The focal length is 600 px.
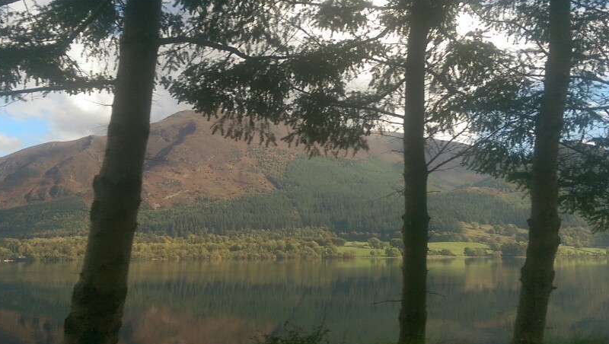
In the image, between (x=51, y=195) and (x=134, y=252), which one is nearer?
(x=134, y=252)

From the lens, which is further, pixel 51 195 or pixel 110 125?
pixel 51 195

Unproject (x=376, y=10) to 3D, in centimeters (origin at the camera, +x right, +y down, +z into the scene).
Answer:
(87, -197, 729)

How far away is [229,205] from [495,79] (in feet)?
123

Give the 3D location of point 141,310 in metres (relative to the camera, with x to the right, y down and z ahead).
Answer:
(-3.82, 3.26, 14.17)

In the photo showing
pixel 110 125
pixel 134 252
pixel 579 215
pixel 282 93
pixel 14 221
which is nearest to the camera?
pixel 110 125

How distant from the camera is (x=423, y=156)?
6.59 metres

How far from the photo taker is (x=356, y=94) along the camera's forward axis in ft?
24.3

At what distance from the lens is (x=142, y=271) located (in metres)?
18.3

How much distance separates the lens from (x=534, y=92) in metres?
7.49

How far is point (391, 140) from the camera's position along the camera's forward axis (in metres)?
7.48

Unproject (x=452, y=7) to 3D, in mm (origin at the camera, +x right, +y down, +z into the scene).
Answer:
(1810, -2019, 7341)

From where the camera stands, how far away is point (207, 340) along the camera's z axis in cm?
1172

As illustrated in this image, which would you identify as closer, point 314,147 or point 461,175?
point 314,147

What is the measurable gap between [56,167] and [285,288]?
23520 millimetres

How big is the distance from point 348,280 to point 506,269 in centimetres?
608

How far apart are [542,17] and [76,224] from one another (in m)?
25.1

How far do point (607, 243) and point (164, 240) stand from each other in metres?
16.8

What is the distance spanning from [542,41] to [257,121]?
148 inches

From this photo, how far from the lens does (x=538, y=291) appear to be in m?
6.22

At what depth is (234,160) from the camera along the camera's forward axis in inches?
1956

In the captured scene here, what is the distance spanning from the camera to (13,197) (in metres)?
37.6

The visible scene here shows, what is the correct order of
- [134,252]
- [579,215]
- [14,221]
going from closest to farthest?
[579,215] < [134,252] < [14,221]
